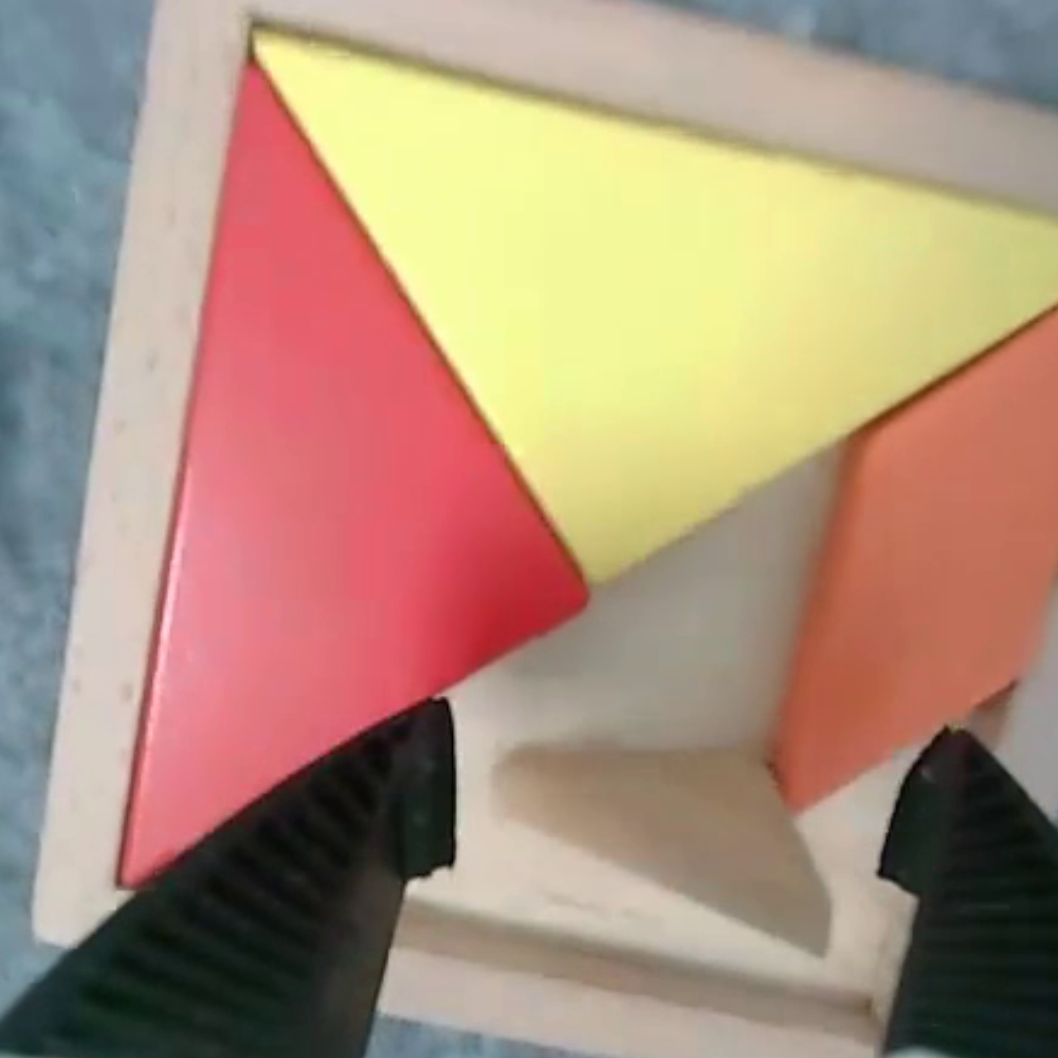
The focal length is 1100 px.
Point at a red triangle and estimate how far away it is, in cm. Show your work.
Position in the image: (362, 547)
Edges: (183, 474), (550, 529)
Apparent span = sqrt((550 - 183)^2 + (529 - 474)^2) = 371 px
Real span: about 4.4 cm
Depth = focal length * real span / apparent span = 1100 * 4.4 / 371 = 13.0 cm
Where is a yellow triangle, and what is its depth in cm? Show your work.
Position in the image: (668, 311)
Edges: (587, 572), (692, 136)
Apparent span = sqrt((692 - 587)^2 + (572 - 136)^2) = 448 px
Real span: about 5.0 cm
Depth = focal length * real span / apparent span = 1100 * 5.0 / 448 = 12.3 cm
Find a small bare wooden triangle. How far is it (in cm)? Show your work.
Position in the image: (695, 821)
Edges: (651, 879), (709, 751)
Apparent span = sqrt((709 - 651)^2 + (879 - 751)^2) = 141 px
Real span: about 1.8 cm
Depth = focal length * real span / apparent span = 1100 * 1.8 / 141 = 14.0 cm
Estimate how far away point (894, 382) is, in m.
0.13
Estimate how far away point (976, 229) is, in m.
0.12
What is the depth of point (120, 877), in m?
0.14
